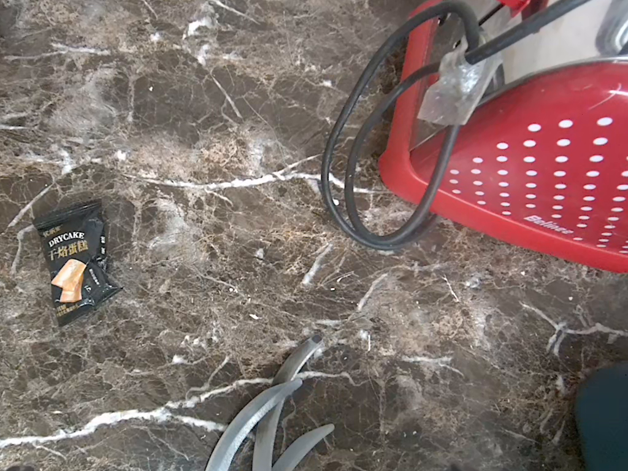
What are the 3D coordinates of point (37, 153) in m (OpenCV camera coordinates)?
(-0.222, -0.062, 0.300)

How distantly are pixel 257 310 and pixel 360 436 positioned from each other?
0.130 meters

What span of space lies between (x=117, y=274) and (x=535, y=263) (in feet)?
1.273

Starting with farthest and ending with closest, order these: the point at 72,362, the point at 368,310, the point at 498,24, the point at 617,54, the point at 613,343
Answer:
1. the point at 613,343
2. the point at 368,310
3. the point at 498,24
4. the point at 72,362
5. the point at 617,54

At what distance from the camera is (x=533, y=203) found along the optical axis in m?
0.357

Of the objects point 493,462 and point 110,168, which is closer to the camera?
point 110,168

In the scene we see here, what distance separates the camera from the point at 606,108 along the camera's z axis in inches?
10.05

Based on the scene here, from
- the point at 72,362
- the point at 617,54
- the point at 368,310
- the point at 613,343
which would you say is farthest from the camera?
the point at 613,343

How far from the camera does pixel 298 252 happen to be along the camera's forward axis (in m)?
0.361

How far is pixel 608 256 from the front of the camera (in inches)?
16.82

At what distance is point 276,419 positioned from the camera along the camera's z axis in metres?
0.327

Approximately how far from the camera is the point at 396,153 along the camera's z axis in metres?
0.369

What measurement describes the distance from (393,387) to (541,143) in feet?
0.676

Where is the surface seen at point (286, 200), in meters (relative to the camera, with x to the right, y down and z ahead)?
(-0.028, -0.028, 0.366)

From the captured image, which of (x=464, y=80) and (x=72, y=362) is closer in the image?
(x=464, y=80)

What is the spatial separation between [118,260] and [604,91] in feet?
1.056

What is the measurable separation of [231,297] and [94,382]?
0.400 feet

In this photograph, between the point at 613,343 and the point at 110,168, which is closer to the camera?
the point at 110,168

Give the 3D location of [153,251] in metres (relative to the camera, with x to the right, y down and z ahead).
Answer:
(-0.132, 0.013, 0.317)

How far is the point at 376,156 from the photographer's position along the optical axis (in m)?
0.403

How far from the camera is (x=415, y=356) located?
380 mm

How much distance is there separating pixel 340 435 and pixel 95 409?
7.75 inches

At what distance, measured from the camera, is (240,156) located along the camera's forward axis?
35.9 centimetres
